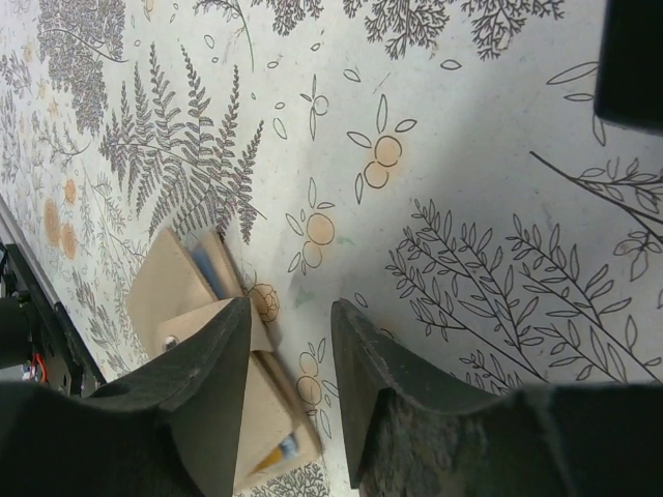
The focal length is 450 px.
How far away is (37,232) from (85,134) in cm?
14.8

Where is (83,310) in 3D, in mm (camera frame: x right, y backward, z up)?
(-186, -319, -46)

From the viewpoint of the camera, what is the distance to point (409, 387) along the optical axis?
7.6 cm

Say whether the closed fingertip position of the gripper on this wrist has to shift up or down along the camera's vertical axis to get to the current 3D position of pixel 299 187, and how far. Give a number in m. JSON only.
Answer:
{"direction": "up", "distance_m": 0.042}

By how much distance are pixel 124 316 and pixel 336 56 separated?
210 millimetres

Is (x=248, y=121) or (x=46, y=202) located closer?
(x=248, y=121)

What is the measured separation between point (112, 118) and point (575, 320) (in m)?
0.26

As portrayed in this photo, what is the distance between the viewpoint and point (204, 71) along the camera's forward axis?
19.2cm

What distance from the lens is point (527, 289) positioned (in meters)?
0.11

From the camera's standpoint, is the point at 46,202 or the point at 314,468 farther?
the point at 46,202

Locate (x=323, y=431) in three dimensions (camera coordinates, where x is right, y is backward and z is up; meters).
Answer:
(-0.003, -0.165, -0.068)

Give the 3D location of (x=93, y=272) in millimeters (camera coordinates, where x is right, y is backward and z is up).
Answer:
(-165, -297, -17)

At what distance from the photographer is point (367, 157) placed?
14.1cm

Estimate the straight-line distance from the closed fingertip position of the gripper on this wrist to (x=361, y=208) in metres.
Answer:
0.04

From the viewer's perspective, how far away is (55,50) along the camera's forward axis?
30.7cm

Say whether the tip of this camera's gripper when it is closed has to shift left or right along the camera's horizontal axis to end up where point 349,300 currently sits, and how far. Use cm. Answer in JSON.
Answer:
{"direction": "right", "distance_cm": 1.9}

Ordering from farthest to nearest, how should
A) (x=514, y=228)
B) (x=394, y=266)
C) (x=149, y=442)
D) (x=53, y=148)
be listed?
(x=53, y=148) → (x=394, y=266) → (x=514, y=228) → (x=149, y=442)

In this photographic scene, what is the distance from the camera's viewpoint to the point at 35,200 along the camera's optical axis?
372 mm

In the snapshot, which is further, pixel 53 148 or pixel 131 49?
pixel 53 148

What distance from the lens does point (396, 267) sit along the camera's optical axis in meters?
0.14

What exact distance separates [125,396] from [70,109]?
301 millimetres

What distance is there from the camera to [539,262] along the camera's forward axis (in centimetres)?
11.2

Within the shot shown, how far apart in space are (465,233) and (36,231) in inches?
15.61

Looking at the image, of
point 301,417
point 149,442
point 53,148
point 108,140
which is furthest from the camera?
point 53,148

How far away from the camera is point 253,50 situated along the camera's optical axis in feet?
0.56

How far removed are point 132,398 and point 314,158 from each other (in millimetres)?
107

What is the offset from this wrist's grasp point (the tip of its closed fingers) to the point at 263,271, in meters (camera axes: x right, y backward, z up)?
(-0.014, -0.030, 0.011)
